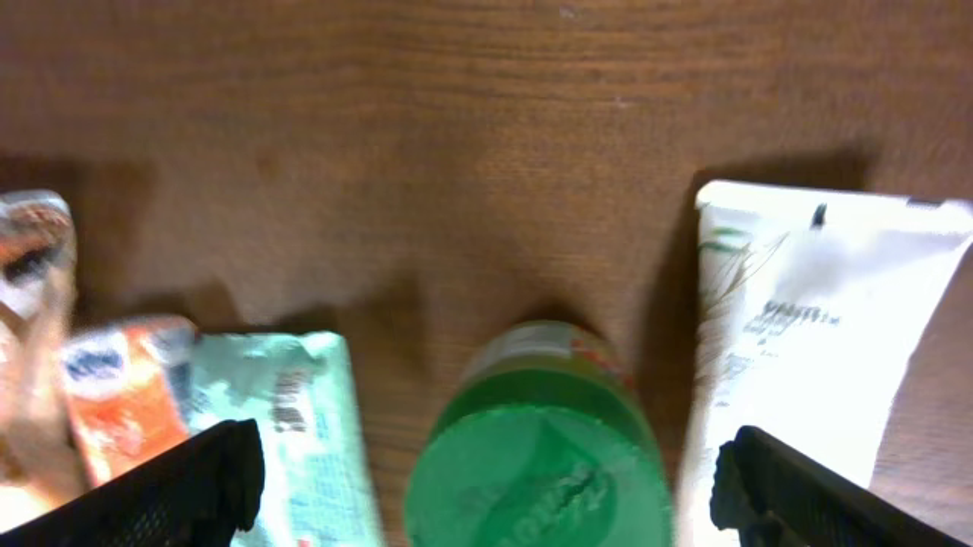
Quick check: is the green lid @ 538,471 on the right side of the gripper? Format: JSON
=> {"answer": true}
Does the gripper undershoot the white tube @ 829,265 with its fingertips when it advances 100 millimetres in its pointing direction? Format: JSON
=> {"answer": false}
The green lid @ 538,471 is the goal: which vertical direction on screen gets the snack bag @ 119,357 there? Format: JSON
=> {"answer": "down"}
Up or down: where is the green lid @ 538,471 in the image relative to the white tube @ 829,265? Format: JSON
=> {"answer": "down"}
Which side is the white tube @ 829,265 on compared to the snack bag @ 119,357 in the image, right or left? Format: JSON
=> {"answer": "right"}
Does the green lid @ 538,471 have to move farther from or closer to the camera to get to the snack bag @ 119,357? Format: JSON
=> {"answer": "farther"}
